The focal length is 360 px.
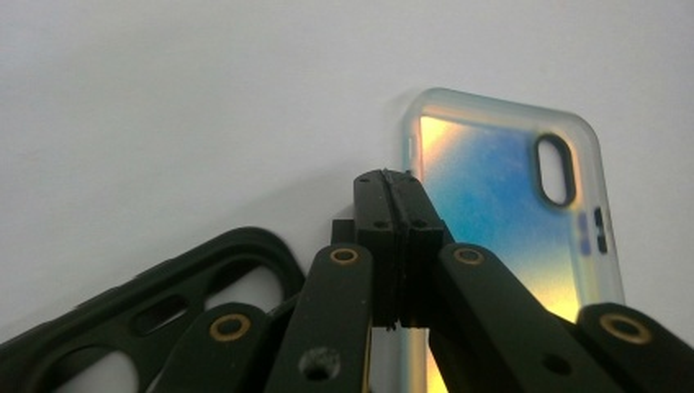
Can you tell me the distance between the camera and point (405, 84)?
0.13 meters

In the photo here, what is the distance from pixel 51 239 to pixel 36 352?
0.03 m

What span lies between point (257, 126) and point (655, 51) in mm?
198

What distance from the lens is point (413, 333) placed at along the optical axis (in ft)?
0.30

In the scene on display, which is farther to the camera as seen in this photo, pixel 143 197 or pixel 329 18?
pixel 329 18

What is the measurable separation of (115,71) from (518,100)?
0.476ft

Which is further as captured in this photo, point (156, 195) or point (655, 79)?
point (655, 79)

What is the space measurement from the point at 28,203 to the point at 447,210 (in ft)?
0.38

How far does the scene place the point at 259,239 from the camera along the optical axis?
0.09 metres

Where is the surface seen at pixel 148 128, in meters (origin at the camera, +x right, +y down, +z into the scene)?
(-0.059, -0.020, 0.105)

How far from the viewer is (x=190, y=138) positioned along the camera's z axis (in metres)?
0.11

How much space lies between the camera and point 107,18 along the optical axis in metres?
0.11

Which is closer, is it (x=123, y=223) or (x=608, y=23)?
(x=123, y=223)

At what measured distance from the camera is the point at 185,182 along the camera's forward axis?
10.3cm

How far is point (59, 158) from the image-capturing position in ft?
0.32

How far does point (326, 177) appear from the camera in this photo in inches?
4.49

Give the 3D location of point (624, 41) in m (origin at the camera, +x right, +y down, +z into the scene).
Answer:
(0.135, -0.076, 0.172)
